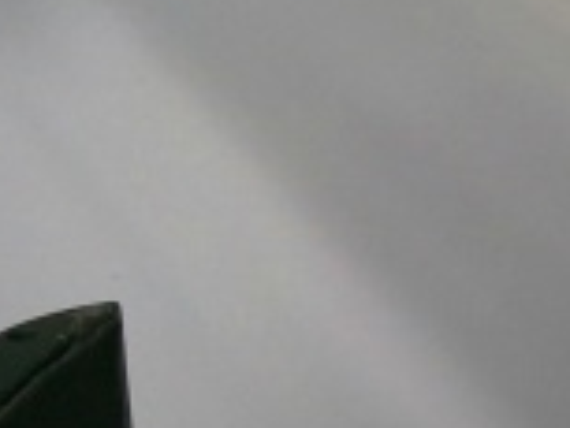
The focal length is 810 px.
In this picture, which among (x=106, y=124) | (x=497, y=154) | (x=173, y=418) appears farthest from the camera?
(x=106, y=124)

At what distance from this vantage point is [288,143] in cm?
23.9

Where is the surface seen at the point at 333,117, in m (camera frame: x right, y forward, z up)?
(0.015, 0.242, 0.028)

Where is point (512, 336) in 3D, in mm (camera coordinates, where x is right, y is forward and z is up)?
(54, 186, -29)

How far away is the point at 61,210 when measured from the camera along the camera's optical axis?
0.24 meters

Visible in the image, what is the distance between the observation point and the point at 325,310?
201 millimetres

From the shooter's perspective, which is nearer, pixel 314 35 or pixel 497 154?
pixel 497 154

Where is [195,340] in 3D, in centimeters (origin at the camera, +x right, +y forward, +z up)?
(-2.1, 20.4, -3.1)

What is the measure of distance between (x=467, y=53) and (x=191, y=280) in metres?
0.11

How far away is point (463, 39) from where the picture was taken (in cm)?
25.3

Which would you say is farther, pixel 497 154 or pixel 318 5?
pixel 318 5

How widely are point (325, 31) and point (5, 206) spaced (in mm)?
109

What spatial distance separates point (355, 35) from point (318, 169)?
56 mm

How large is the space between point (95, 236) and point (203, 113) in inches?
1.97

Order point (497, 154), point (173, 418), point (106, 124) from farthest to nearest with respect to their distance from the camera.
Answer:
point (106, 124) → point (497, 154) → point (173, 418)

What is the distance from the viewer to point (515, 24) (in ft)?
0.83

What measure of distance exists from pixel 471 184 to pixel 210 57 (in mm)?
98

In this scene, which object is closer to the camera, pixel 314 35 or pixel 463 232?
pixel 463 232

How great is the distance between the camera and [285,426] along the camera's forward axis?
7.27 inches

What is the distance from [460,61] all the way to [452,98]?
16 mm

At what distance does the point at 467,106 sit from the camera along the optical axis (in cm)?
23.5

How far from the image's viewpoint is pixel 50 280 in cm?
22.5

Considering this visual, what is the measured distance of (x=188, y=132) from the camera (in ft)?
0.82
